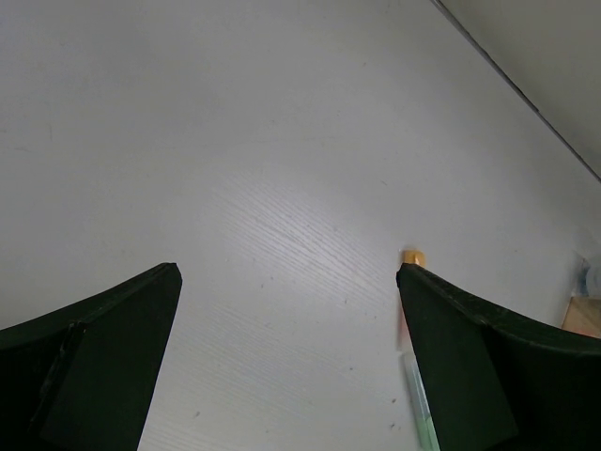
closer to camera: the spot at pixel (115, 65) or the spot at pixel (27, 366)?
The spot at pixel (27, 366) is closer.
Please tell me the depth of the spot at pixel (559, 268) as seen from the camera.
Depth: 563 millimeters.
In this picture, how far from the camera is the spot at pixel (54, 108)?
301 millimeters, roughly.
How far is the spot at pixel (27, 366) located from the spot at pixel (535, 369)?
They're about 93 millimeters apart.
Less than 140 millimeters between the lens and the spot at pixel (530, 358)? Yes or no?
Yes.
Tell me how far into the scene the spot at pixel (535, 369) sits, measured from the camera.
It's 64 millimeters away.
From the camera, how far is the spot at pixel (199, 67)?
355 millimeters.
